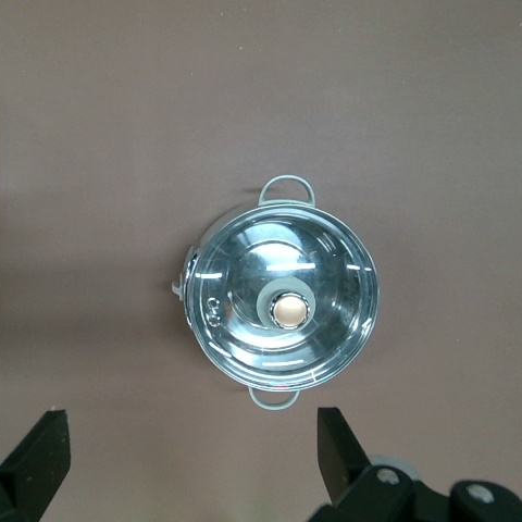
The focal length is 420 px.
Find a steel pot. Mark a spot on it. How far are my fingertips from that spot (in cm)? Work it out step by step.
Where the fingertips would meet: at (193, 416), depth ≈ 16.4 cm
Steel pot: at (277, 285), depth ≈ 49.9 cm
Ahead = object depth − fingertip depth = 49.9 − 16.4 = 33.5 cm
Right of the fingertips ≈ 7.8 cm
Down from the fingertips ≈ -3.3 cm
Total distance = √(ahead² + right² + down²) = √(33.5² + 7.8² + (-3.3)²) = 34.6 cm
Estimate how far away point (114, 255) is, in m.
0.652
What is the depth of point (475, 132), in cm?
63.5
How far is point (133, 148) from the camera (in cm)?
63.2
